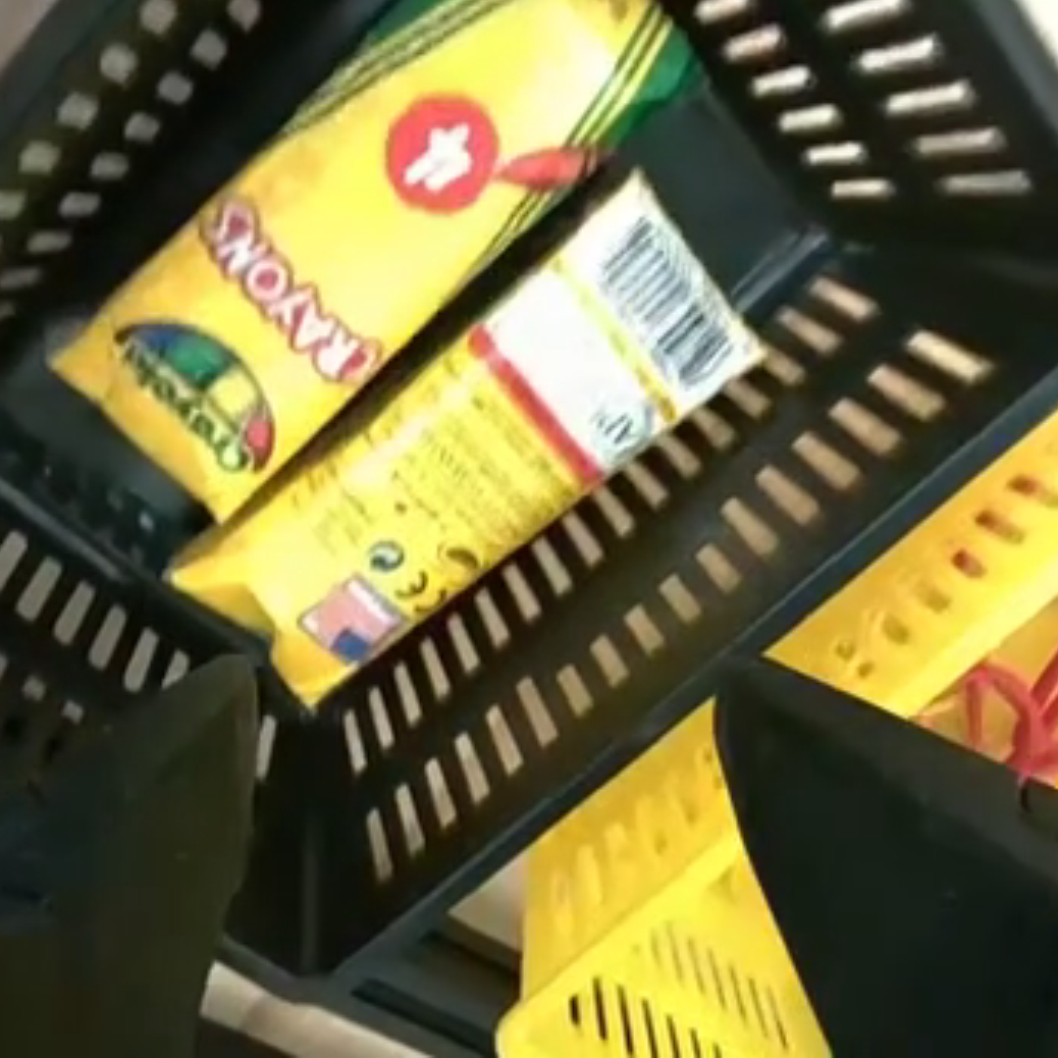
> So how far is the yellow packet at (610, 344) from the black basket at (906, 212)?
Around 2 inches.
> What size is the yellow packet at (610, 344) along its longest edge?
Around 3 inches.
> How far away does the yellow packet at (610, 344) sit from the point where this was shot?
Around 5 inches.
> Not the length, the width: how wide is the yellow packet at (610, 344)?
Around 1 inch.
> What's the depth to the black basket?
Around 5 inches.
